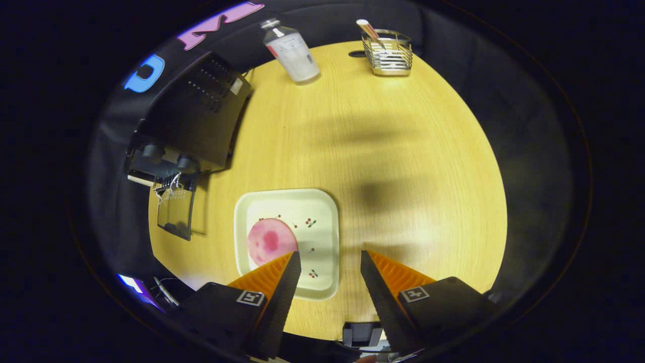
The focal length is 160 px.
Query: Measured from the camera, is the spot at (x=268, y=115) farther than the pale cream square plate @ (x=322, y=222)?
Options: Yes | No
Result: Yes
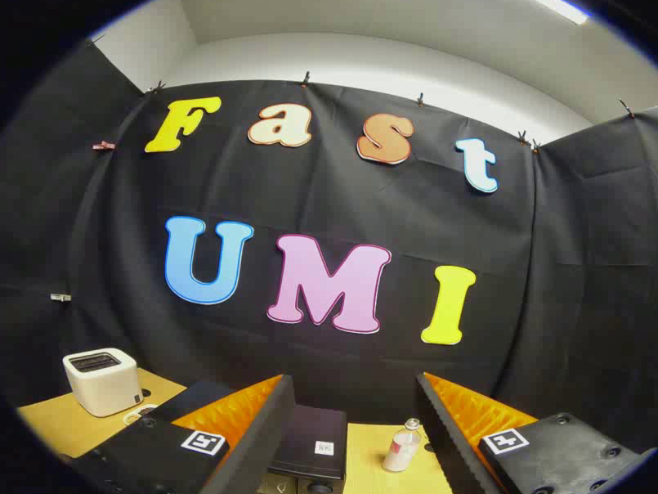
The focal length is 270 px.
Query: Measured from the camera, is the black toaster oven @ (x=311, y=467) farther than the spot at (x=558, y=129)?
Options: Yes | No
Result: No
